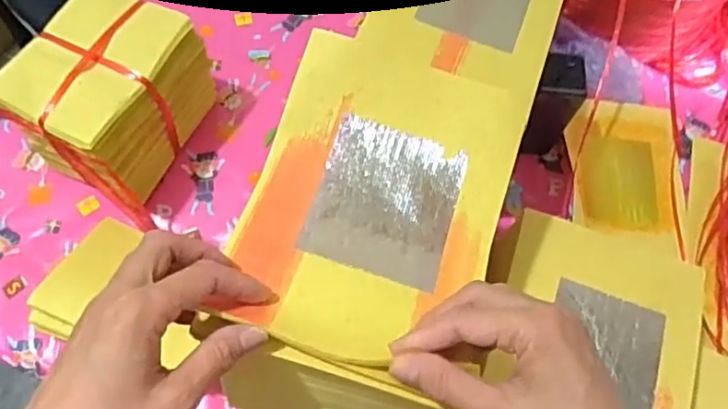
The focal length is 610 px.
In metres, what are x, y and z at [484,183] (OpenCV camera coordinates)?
(0.083, -0.014, 0.419)

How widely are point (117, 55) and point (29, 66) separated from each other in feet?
0.25

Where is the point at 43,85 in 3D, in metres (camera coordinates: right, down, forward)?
(-0.287, -0.107, 0.547)

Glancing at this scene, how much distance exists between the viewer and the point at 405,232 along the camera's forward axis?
0.40m

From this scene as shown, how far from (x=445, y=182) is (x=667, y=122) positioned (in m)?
0.43

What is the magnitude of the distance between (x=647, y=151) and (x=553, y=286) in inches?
12.10

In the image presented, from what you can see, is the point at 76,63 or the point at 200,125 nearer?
the point at 76,63

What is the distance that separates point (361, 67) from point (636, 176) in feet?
1.40

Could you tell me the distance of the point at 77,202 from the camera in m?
0.65

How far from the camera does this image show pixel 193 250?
0.34 metres

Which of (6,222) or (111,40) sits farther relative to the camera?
(6,222)

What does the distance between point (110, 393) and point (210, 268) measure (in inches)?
2.98

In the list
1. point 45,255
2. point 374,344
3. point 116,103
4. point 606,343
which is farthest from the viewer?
point 45,255

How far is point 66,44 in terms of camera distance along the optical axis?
56.8cm

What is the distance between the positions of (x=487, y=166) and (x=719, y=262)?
1.293 ft

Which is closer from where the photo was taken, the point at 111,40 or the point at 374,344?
the point at 374,344

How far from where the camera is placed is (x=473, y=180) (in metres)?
0.42

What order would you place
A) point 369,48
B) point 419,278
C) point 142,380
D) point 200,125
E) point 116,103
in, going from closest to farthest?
point 142,380
point 419,278
point 369,48
point 116,103
point 200,125

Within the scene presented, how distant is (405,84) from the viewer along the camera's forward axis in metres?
0.43

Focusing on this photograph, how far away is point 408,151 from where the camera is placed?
0.42 metres

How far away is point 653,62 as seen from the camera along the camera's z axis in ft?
2.53

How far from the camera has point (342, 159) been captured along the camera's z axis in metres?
0.42

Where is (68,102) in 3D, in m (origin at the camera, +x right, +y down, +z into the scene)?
(-0.263, -0.091, 0.543)
